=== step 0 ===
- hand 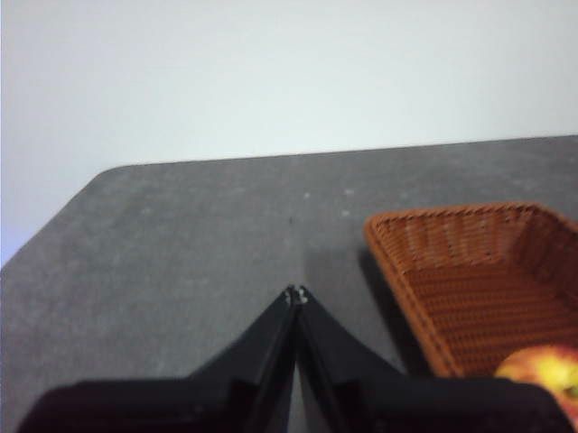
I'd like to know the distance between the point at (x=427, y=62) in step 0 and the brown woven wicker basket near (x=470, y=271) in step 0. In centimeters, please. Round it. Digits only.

47

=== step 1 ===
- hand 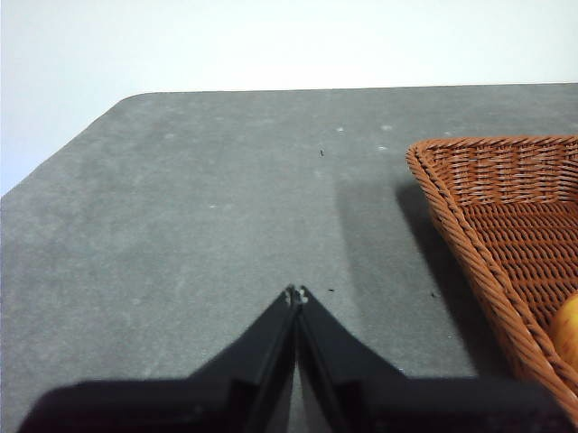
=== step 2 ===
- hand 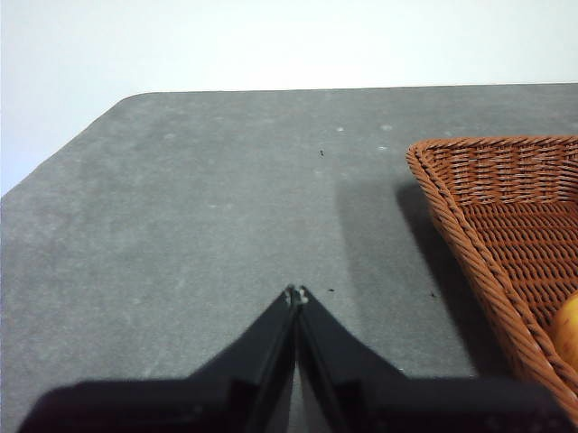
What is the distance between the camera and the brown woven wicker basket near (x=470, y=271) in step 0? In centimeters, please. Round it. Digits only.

41

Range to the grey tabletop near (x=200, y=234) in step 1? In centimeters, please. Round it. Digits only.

37

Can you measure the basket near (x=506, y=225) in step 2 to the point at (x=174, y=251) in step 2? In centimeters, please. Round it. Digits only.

28

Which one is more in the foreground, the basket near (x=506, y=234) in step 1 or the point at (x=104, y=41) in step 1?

basket near (x=506, y=234) in step 1

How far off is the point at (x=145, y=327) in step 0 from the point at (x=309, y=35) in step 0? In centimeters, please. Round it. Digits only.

54

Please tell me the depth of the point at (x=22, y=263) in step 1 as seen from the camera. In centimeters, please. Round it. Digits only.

34

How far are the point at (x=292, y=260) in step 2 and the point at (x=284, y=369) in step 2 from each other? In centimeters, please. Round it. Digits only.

23

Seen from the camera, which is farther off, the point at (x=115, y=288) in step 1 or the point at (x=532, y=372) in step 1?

point at (x=115, y=288) in step 1

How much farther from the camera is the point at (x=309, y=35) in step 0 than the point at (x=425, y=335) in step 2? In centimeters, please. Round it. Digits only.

43

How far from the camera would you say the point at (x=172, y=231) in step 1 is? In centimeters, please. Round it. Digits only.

37

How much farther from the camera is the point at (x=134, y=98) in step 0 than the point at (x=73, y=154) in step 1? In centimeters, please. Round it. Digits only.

19

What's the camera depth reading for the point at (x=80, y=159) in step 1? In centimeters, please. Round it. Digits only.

51

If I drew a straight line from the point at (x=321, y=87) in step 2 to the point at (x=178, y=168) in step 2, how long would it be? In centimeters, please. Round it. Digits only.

36

